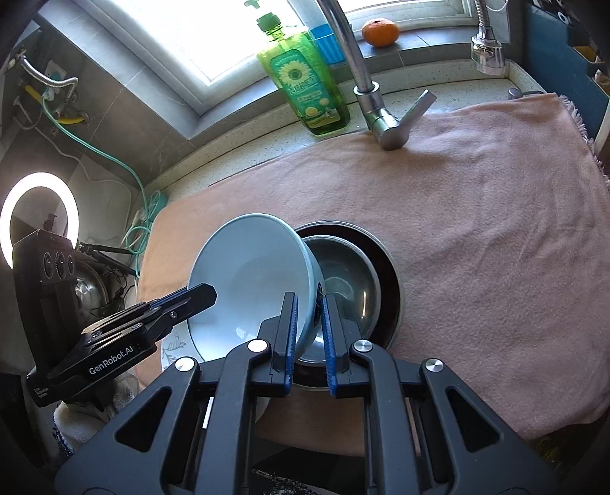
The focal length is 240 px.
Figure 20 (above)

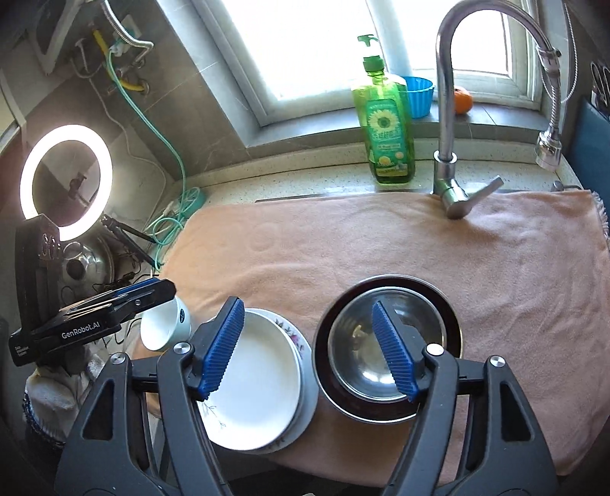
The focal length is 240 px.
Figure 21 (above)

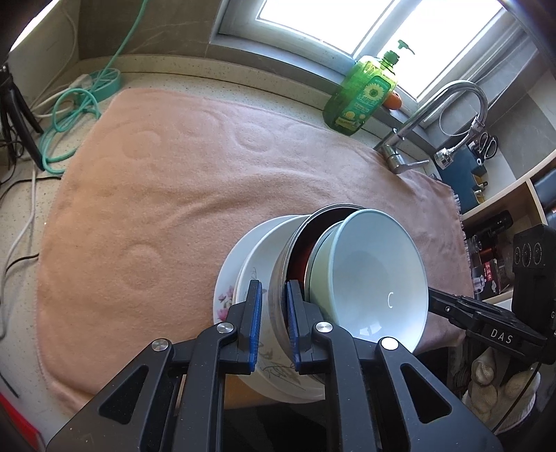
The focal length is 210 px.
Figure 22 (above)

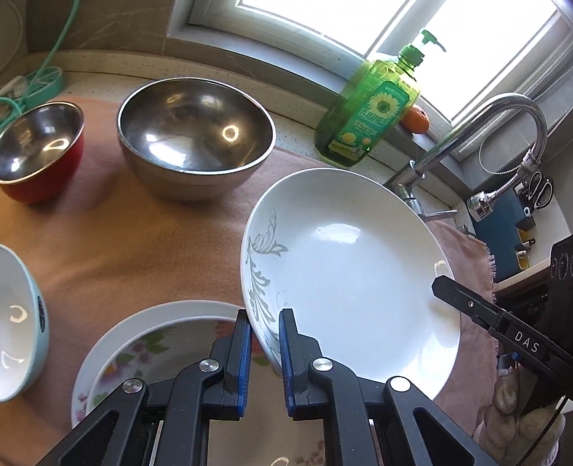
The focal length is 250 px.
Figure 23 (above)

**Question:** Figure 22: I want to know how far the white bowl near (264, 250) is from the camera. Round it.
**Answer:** It's 18 centimeters away.

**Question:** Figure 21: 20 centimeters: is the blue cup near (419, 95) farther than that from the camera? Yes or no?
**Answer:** Yes.

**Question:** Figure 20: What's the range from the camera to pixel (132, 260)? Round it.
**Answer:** 59 centimeters from the camera.

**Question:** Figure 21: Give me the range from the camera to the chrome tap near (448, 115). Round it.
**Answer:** 23 centimeters or so.

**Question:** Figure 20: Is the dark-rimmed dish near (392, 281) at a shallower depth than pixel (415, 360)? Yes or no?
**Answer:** Yes.

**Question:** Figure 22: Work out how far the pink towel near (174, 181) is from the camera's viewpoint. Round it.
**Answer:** It's 22 centimeters away.

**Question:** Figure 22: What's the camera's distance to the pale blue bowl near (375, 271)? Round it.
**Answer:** Its depth is about 15 centimeters.

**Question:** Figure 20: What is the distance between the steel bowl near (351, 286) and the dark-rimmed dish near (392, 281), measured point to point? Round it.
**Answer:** Roughly 3 centimeters.

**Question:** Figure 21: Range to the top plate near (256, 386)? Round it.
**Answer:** Depth: 25 centimeters.

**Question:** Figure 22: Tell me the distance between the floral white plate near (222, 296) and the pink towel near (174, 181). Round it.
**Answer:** Around 14 centimeters, point to point.

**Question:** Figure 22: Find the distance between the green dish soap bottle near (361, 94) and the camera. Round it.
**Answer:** That's 35 centimeters.

